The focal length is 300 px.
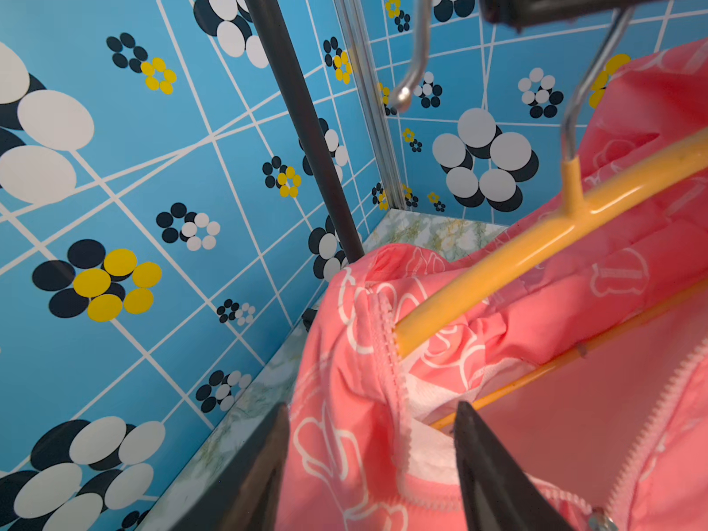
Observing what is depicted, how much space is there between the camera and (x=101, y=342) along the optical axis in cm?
40.4

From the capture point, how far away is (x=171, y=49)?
378 mm

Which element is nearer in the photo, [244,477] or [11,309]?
[244,477]

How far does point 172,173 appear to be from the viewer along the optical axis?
0.416 meters

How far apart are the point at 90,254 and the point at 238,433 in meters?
0.320

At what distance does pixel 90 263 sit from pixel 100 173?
103 mm

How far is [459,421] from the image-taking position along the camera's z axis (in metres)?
0.091

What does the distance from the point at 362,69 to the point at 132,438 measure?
2.423 ft

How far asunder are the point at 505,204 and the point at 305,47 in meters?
0.514

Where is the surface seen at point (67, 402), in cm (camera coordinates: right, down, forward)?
(-35.6, 15.9, 39.5)

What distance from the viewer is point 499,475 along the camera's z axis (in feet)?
0.220

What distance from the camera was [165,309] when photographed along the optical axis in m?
0.454

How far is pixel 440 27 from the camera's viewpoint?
508 millimetres

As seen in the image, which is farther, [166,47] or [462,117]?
[462,117]

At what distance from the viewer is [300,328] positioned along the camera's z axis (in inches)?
24.78

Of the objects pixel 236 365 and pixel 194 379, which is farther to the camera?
pixel 236 365

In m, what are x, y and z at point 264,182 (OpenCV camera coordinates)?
(-0.157, -0.140, 0.529)
